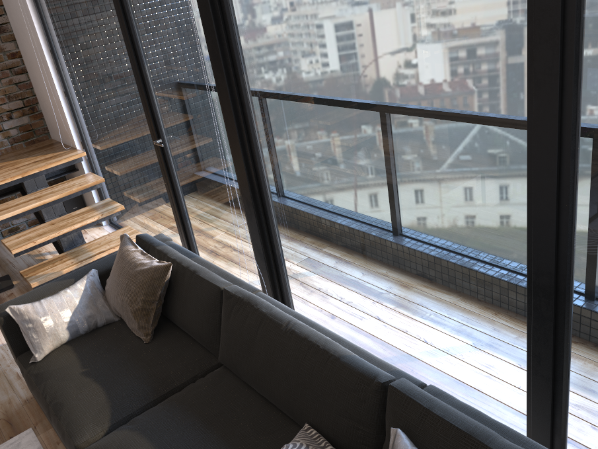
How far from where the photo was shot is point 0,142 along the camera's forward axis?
5245 millimetres

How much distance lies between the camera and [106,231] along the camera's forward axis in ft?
17.0

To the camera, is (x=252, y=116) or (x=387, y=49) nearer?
(x=387, y=49)

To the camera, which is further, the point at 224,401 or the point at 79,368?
the point at 79,368

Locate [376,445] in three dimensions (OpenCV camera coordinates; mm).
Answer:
(249, 712, 1888)

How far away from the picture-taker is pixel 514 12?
5.20 ft

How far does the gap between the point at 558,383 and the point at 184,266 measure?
5.53 feet

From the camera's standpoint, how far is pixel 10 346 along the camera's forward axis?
2926mm

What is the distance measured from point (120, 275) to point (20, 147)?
3109 millimetres

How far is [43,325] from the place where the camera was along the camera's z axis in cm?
284

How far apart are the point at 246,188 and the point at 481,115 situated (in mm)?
1477

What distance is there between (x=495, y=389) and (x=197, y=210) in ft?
7.13

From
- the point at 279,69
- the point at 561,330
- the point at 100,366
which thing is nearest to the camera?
the point at 561,330

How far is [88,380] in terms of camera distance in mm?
2611

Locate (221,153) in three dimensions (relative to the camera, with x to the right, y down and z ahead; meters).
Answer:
(-0.43, -0.38, 3.19)

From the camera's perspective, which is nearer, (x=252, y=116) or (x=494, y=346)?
(x=494, y=346)

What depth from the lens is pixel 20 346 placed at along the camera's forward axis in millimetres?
2952

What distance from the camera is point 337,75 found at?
2.22 m

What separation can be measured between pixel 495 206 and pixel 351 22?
31.8 inches

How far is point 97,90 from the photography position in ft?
13.9

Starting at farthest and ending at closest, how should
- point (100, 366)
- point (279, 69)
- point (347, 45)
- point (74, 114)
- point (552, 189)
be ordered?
point (74, 114) > point (100, 366) > point (279, 69) > point (347, 45) > point (552, 189)

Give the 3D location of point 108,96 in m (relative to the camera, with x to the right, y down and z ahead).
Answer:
(-1.34, -0.90, 4.12)

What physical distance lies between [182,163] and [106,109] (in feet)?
3.34
